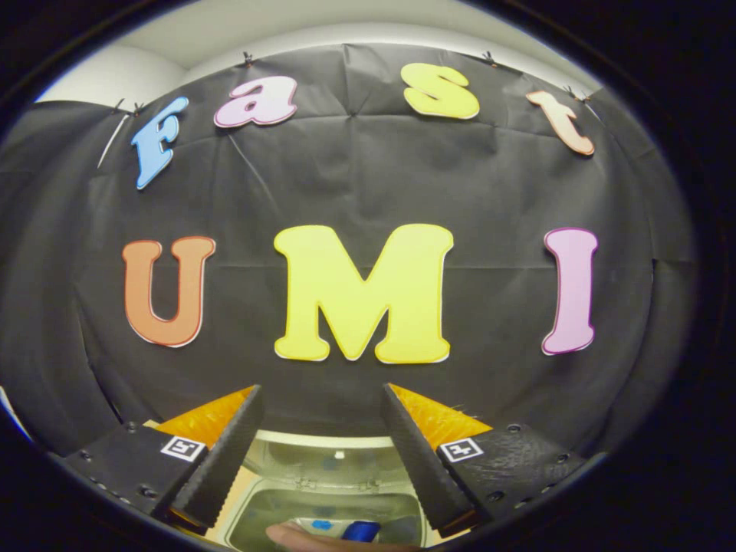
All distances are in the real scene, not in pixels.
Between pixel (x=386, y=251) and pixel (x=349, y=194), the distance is 14.6 cm.
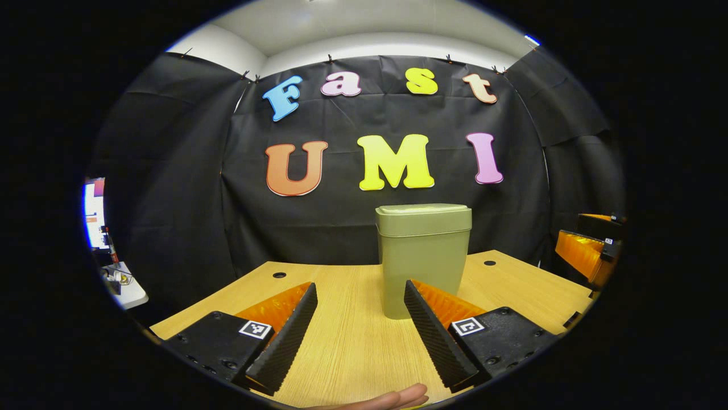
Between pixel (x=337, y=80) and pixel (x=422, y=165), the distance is 74.7 cm.
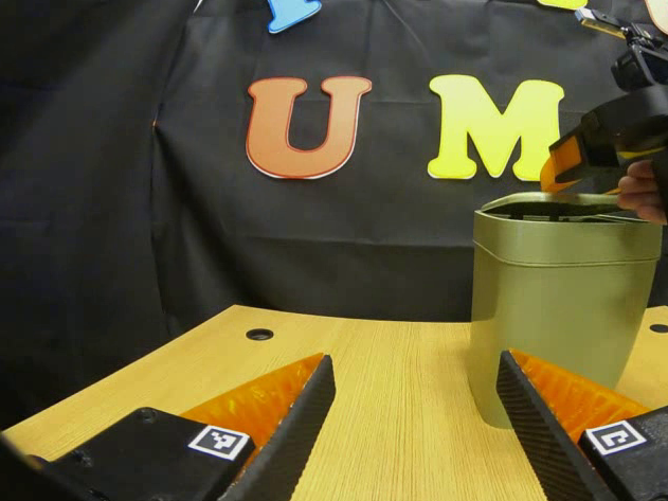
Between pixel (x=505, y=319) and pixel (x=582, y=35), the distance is 97.0 cm.
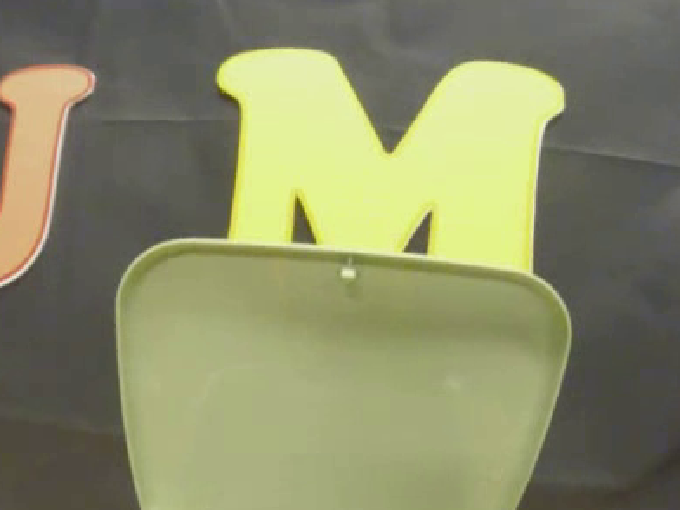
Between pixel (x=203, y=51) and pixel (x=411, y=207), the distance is 28.3 cm.
